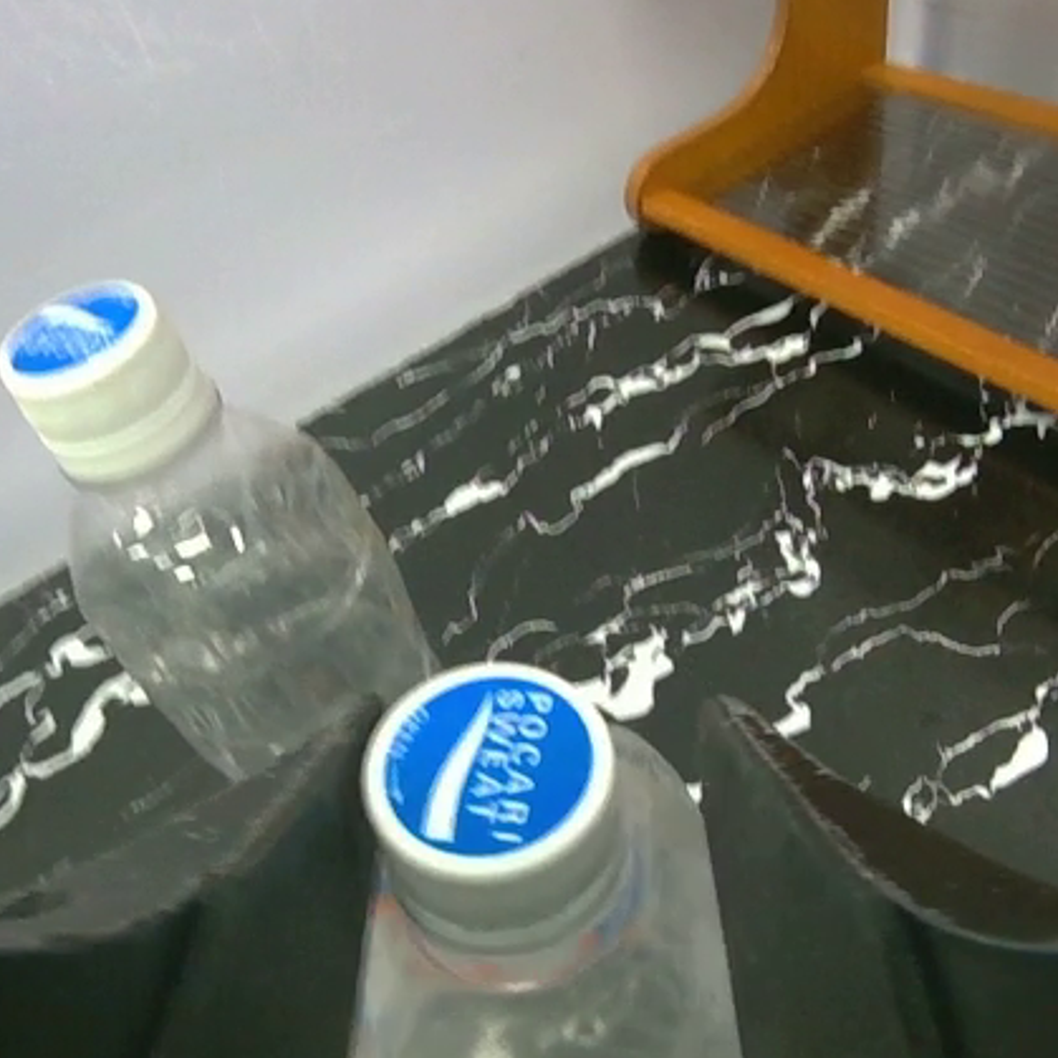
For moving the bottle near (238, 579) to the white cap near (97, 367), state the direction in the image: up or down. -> Up
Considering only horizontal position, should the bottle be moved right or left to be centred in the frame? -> Right
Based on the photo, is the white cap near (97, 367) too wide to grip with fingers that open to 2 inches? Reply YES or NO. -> NO
